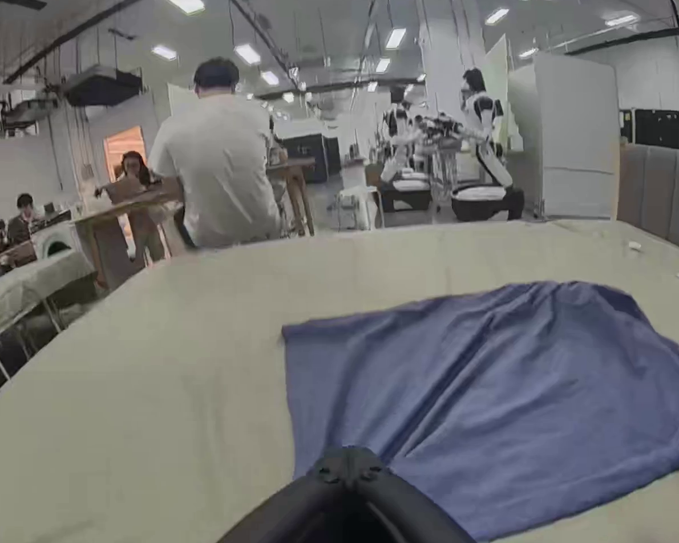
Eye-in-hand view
<question>Depth to pixel (352, 106), please. I need it in centimeters.</question>
<answer>747</answer>
<question>Depth to pixel (390, 410), please. I need it in centimeters.</question>
<answer>33</answer>
<question>Depth to pixel (90, 289), please. I need it in centimeters.</question>
<answer>170</answer>
